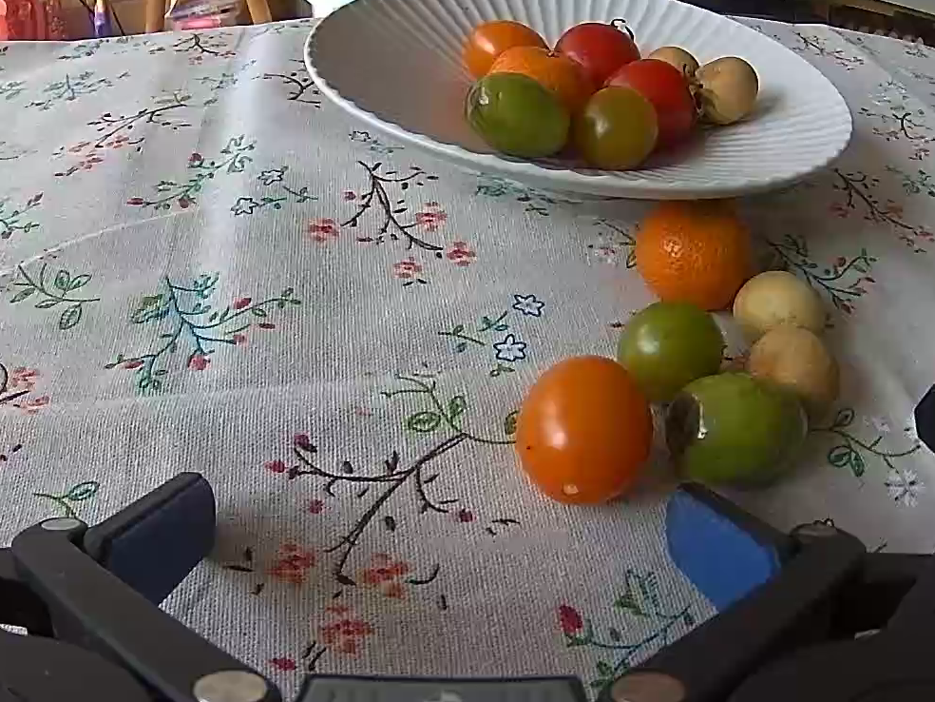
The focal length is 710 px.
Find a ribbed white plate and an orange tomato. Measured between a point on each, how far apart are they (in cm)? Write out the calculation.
Ribbed white plate: at (405, 70), depth ≈ 27.2 cm
Orange tomato: at (582, 428), depth ≈ 14.5 cm
Offset across the image ≈ 13.0 cm
Depth offset = 27.2 − 14.5 = 12.7 cm
Total distance = √(offset across the image² + depth offset²) = √(13.0² + 12.7²) = 18.2 cm
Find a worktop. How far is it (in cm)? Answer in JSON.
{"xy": [81, 261], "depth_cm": 21.3}
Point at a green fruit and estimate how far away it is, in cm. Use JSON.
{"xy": [736, 428], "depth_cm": 14.8}
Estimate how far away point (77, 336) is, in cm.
19.0
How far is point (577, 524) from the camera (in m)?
0.152
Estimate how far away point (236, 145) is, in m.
0.265
